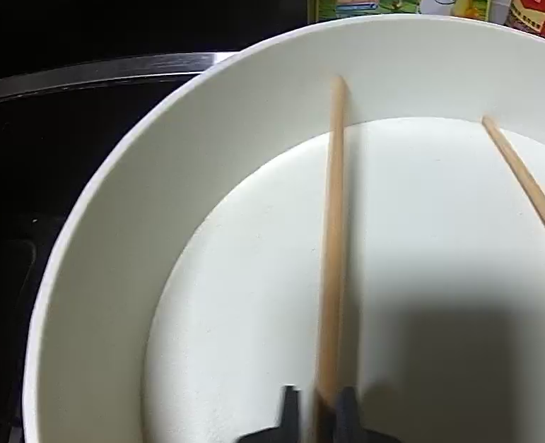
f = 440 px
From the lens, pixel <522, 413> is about 13 cm away.
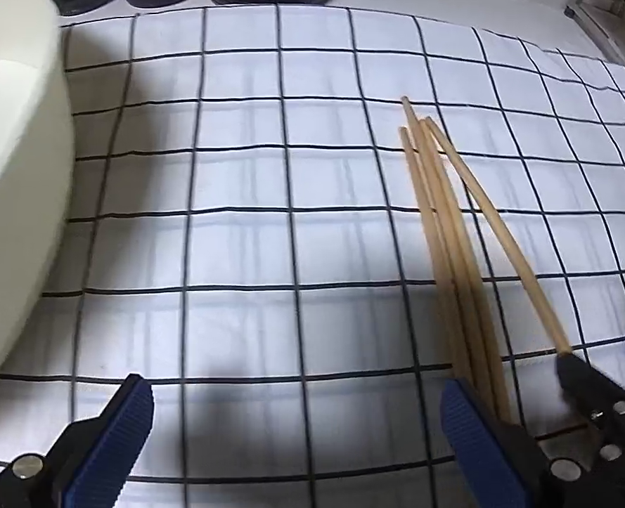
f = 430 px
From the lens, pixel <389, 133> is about 23 cm away.
